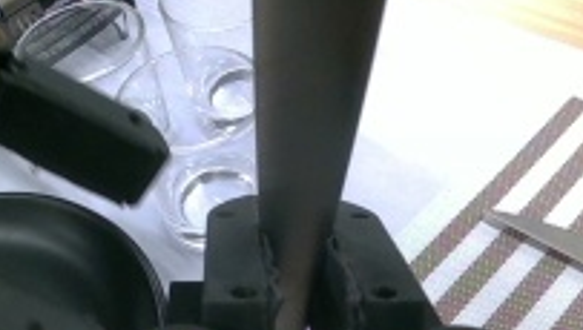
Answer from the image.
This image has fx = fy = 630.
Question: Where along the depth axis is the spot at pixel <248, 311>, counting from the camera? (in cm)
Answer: I'd estimate 7.5 centimetres.

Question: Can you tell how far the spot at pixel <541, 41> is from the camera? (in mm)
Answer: 425 millimetres from the camera.

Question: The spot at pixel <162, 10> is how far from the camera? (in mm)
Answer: It's about 340 millimetres away.

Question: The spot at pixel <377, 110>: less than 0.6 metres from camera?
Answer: yes

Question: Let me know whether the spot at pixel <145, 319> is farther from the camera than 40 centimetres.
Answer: no

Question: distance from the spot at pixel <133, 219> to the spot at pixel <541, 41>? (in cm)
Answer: That's roughly 28.3 centimetres.

